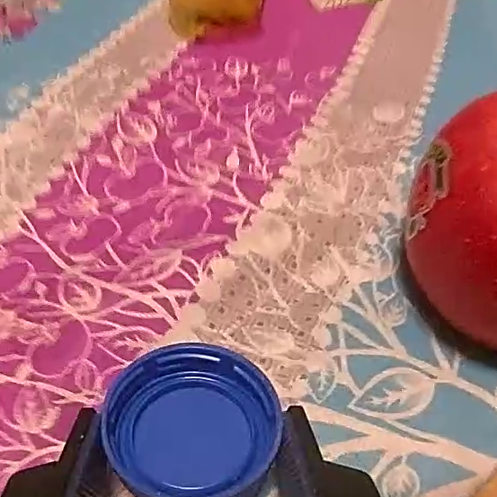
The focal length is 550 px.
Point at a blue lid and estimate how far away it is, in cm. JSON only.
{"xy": [193, 413], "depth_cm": 12.9}
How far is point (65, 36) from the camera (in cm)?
26.7
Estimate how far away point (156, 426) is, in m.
0.128
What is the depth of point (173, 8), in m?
0.259
